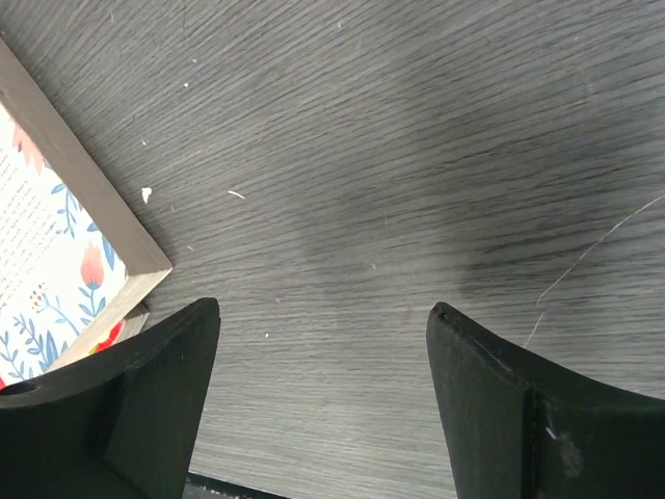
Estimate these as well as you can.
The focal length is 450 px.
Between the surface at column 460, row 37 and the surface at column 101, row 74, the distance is 0.177m.
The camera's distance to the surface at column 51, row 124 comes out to 0.240m.
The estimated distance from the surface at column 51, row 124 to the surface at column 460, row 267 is 0.226m.
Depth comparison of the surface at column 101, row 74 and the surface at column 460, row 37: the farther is the surface at column 101, row 74.
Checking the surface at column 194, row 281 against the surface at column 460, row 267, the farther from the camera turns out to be the surface at column 194, row 281.
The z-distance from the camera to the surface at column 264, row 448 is 0.255m.
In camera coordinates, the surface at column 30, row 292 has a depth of 0.240m.
